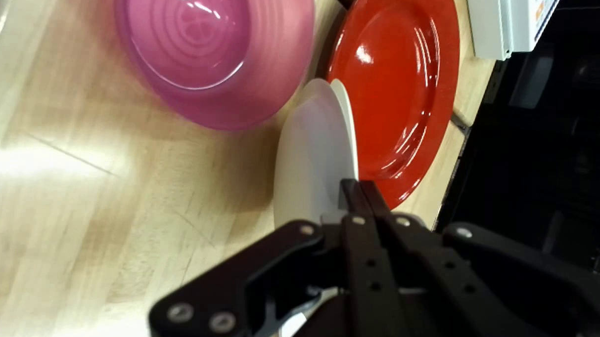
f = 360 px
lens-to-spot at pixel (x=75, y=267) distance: 206 millimeters.
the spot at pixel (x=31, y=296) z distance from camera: 193 millimeters.
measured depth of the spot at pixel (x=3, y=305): 184 millimeters.
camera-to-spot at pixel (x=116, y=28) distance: 190 millimeters.
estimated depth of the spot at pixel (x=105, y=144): 201 millimeters.
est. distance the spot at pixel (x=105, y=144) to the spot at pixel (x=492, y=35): 503 millimeters.
